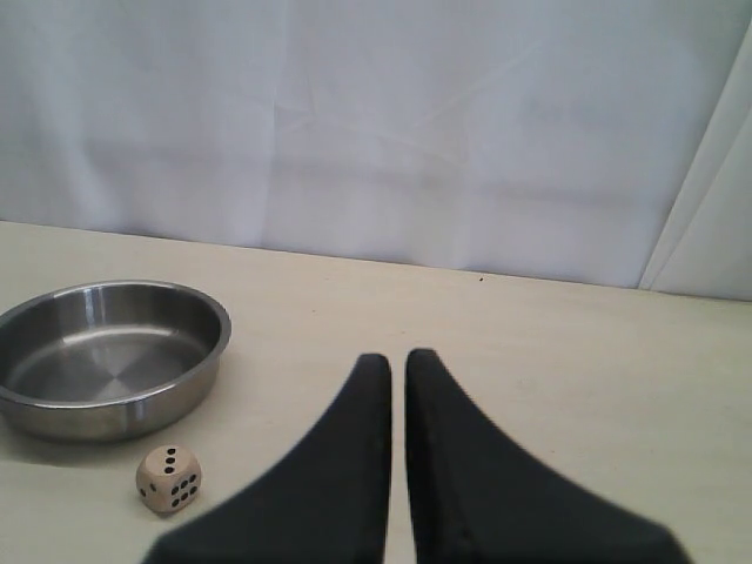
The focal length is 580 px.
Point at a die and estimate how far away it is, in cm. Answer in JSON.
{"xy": [169, 479], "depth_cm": 34.6}
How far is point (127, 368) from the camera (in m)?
0.481
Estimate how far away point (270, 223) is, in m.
0.707
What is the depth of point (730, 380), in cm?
55.0
